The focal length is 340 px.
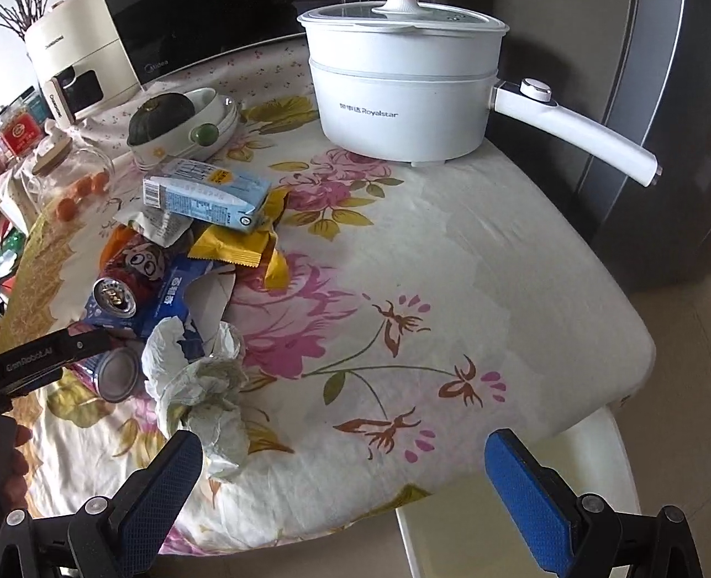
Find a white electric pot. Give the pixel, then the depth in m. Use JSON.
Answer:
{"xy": [403, 89], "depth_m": 0.290}

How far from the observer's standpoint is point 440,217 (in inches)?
12.78

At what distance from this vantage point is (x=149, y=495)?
0.066 metres

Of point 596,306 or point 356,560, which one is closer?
point 596,306

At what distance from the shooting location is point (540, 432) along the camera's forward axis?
7.80 inches

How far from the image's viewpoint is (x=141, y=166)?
0.395 meters

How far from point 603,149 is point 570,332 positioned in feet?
0.682

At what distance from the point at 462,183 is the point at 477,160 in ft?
0.194

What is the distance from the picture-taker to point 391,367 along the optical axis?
0.778 ft

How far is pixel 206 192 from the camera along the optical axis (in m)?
0.273

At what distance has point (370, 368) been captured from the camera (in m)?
0.238

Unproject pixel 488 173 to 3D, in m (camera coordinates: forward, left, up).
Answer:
(0.367, -0.156, 0.140)

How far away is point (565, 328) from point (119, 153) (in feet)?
2.380

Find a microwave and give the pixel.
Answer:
(209, 6)

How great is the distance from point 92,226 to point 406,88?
455 millimetres

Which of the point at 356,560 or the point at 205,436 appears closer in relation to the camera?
the point at 205,436

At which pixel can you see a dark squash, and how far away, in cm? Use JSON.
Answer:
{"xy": [176, 118], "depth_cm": 37.7}

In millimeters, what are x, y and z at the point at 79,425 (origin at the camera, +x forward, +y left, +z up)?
(223, 263, -118)

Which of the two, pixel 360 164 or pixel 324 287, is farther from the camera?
pixel 360 164

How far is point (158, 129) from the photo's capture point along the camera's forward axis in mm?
366
